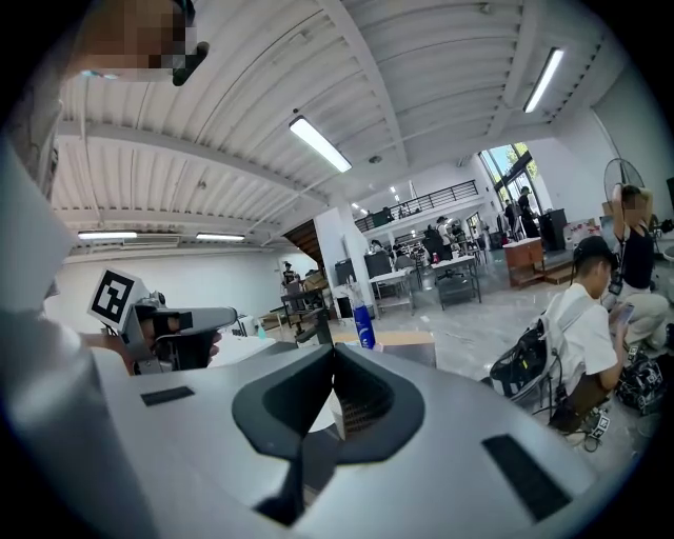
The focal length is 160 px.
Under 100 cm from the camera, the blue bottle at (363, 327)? Yep
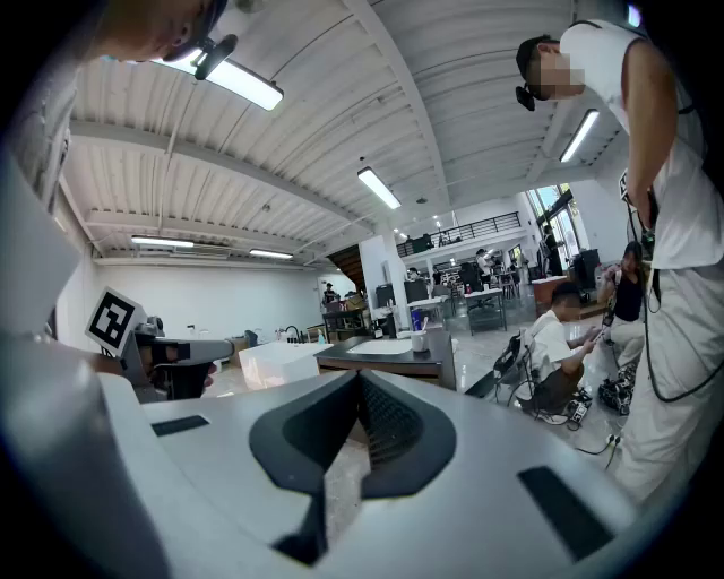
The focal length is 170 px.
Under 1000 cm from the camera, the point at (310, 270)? Yep
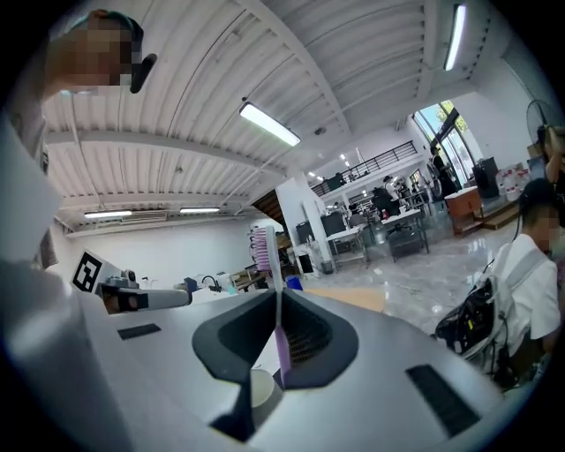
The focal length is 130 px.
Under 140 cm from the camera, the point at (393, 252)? Nope
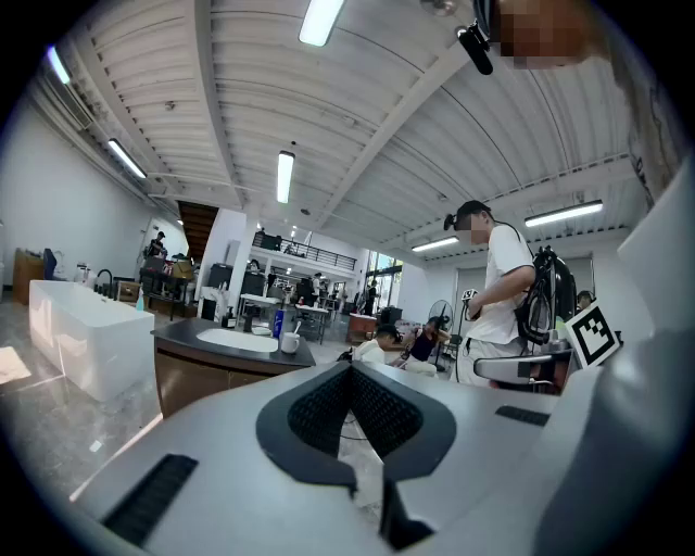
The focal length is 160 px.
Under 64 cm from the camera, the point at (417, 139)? Nope
